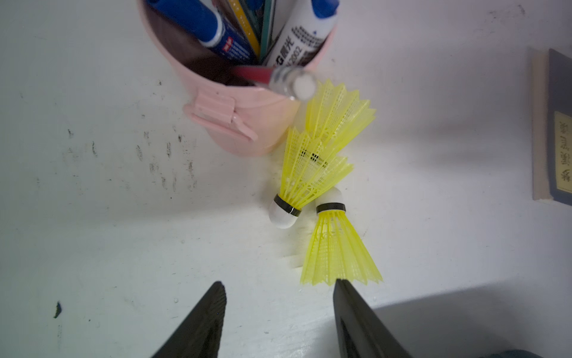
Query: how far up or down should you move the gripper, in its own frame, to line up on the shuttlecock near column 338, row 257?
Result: Down: 4.4 centimetres
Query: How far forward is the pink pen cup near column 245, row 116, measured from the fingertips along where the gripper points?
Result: 5.0 centimetres
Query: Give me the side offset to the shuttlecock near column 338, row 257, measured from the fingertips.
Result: Right: 4.6 centimetres
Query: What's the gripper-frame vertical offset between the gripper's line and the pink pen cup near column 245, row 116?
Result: Up: 6.6 centimetres
